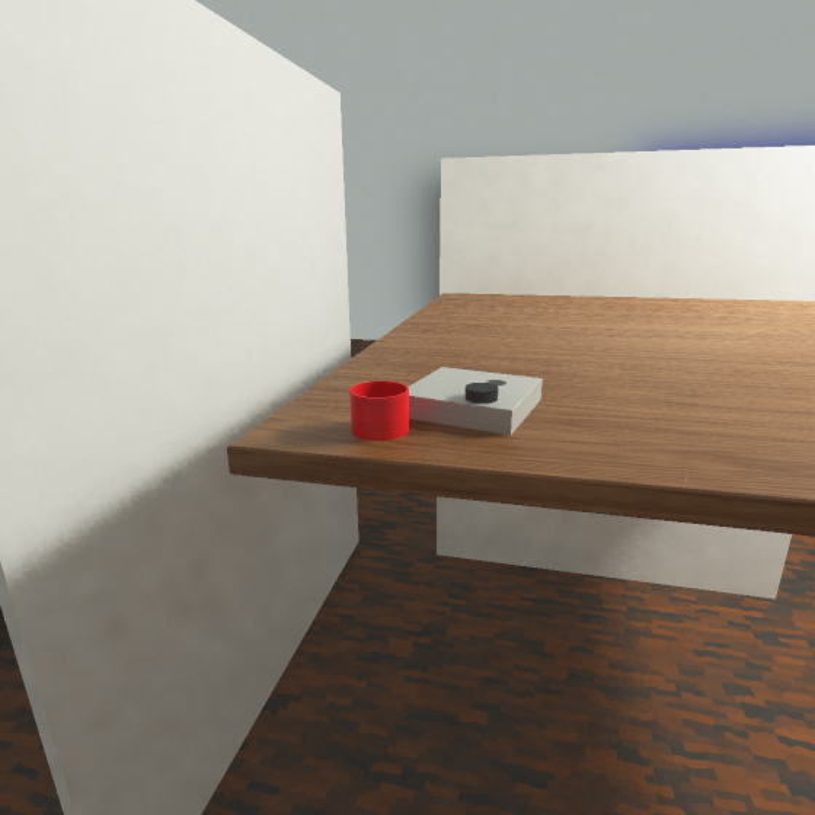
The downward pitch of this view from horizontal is 19 degrees.
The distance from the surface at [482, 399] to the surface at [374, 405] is 11 cm.
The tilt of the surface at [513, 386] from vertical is 89 degrees.
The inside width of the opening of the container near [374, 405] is 5 cm.
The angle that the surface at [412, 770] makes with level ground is 0 degrees.
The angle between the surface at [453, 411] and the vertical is 1 degree.
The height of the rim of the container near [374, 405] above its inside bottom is 4 cm.
